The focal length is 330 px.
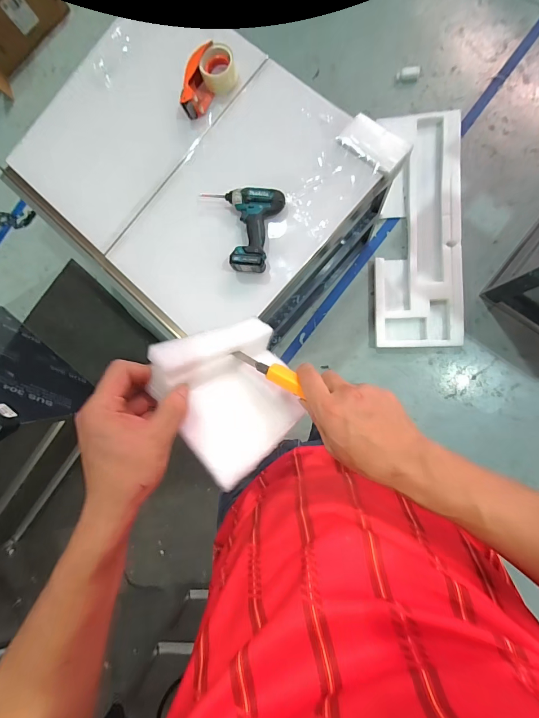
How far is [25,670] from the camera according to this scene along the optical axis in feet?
0.840

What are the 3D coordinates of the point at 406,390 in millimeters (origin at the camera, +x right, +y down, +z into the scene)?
(533, 124, 1281)

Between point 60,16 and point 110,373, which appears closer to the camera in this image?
point 110,373

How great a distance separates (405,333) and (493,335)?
31.9 cm

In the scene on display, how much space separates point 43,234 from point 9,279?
25.9 cm

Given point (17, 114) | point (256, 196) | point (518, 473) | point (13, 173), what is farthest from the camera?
point (17, 114)

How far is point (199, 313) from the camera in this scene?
0.966 meters

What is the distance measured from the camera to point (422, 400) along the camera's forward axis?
1321mm

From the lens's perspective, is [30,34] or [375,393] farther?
[30,34]

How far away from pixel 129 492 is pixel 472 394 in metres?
1.331

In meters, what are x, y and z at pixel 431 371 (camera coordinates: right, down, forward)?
(0.636, 0.050, 1.289)

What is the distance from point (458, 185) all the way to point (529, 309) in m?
0.527

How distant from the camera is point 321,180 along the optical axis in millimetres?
811

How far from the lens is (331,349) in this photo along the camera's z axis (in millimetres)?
1350

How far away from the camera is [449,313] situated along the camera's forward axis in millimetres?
1248

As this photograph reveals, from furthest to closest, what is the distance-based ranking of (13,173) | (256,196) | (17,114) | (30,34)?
(17,114) → (30,34) → (13,173) → (256,196)

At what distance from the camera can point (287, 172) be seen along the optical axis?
857mm

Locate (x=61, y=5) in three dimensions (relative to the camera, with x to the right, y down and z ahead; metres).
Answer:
(-0.841, -1.425, 1.327)

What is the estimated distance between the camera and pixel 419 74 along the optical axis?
122.6 cm

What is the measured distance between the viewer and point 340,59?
4.162ft

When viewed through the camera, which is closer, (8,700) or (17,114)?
(8,700)

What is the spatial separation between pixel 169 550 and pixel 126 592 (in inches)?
9.95

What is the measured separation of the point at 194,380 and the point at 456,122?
1444mm
